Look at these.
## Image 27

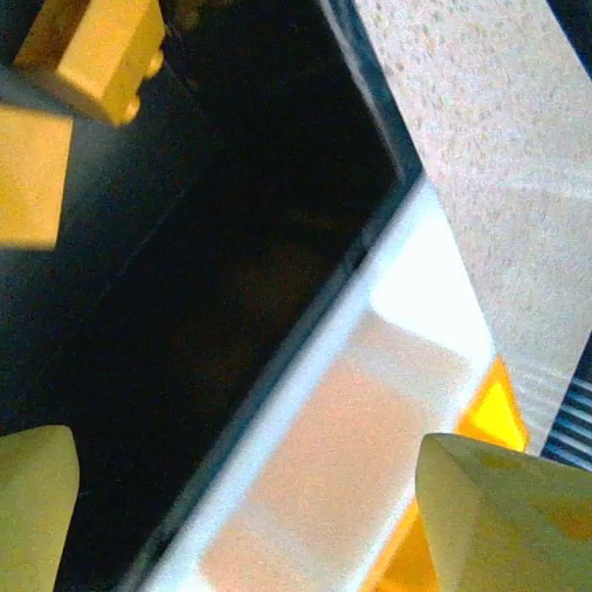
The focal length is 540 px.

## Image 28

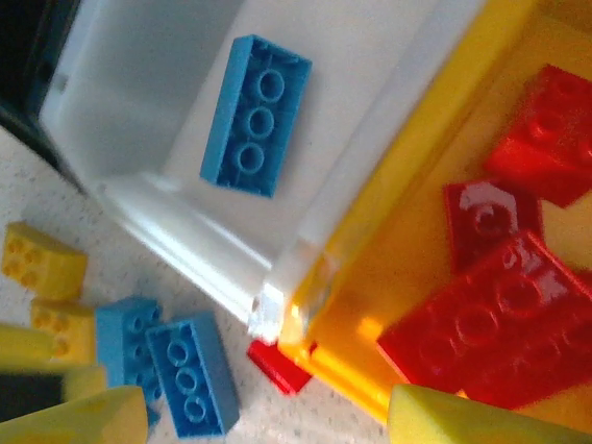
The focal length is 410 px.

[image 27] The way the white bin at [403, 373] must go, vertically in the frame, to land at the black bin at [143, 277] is up.
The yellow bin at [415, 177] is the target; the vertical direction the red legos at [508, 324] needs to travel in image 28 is up.
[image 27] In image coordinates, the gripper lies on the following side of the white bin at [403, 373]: left.
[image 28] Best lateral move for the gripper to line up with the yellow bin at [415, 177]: right.
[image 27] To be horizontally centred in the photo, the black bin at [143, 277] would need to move right.
